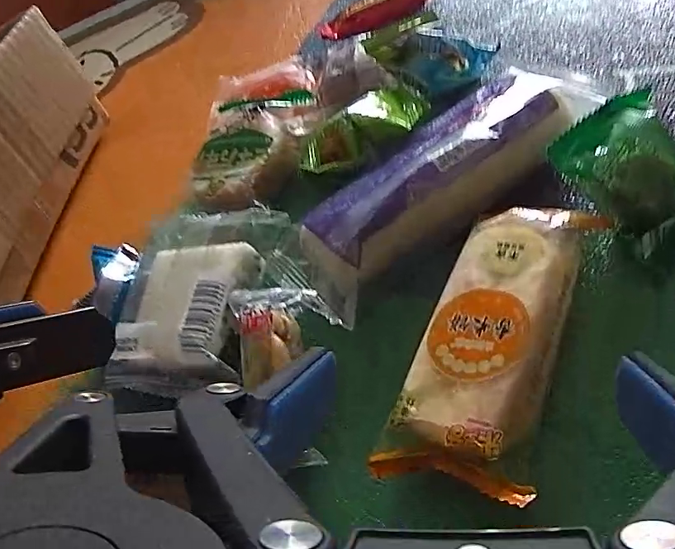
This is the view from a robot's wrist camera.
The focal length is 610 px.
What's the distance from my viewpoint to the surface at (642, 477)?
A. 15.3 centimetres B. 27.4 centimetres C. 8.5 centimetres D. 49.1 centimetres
A
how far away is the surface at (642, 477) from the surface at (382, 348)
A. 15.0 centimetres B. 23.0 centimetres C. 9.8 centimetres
C
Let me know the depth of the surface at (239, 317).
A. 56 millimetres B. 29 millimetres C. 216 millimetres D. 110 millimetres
C
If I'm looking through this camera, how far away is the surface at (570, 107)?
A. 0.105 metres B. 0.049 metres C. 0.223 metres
C
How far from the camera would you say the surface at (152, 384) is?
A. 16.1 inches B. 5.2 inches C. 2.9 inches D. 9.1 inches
D
